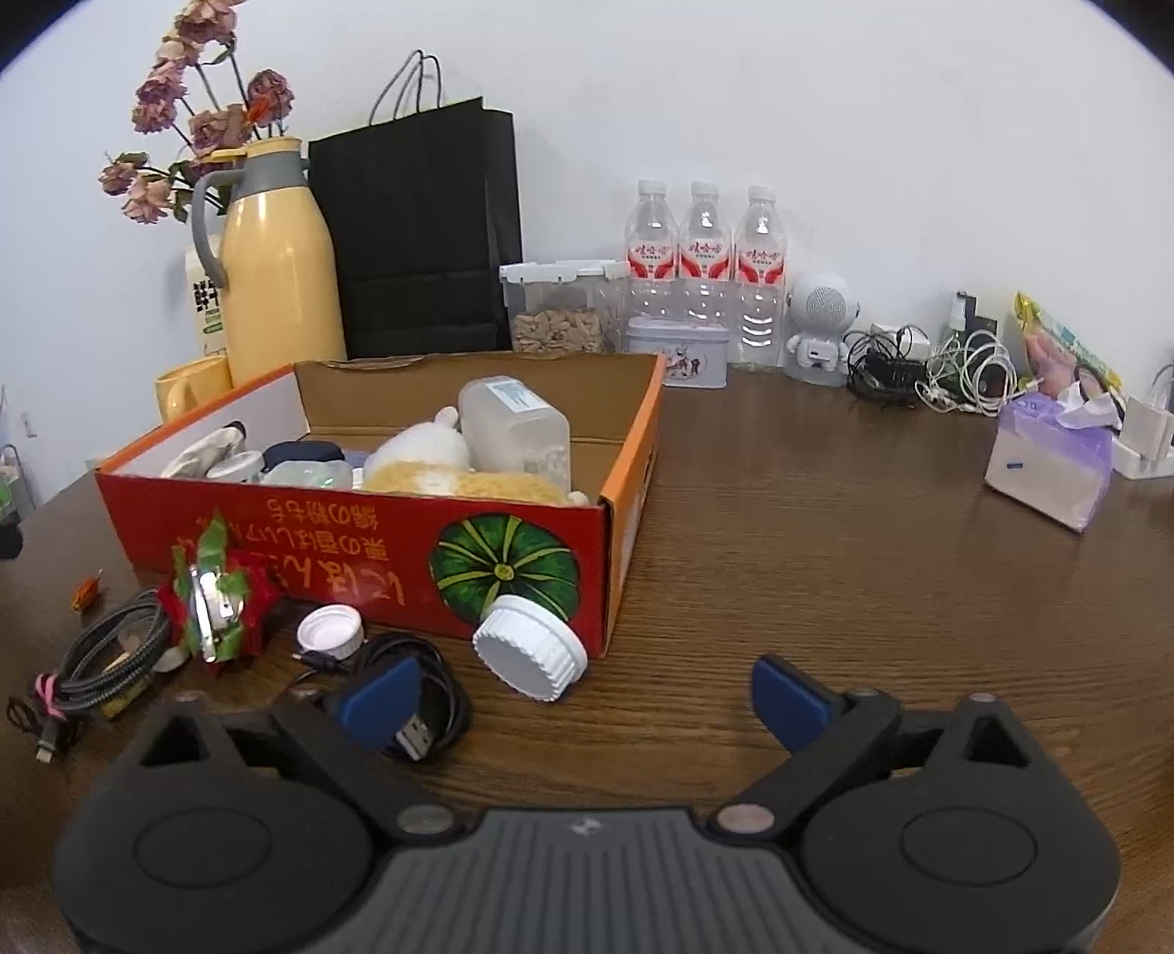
Input: With image rows numbered from the top starting at zero, is the row number of the white cap at [532, 650] smaller than that of the white plush toy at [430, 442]?
Output: No
Input: Which would survive longer if the image were gradually cropped from the right: the white plush toy or the translucent bottle at [760, 243]?
Output: The white plush toy
Input: Tap the white cap at [532, 650] on its right side, camera view. Does the white cap at [532, 650] end up farther or closer, relative to the translucent bottle at [760, 243]?
Output: Farther
Input: If an editor dragged the two together until they overlapped, respecting occlusion by depth, which of the white plush toy or the translucent bottle at [760, 243] would get covered?
Output: The translucent bottle
Input: Suppose the right side of the image were blacked out. Would the part of the box at [356, 548] be hidden?
Output: No
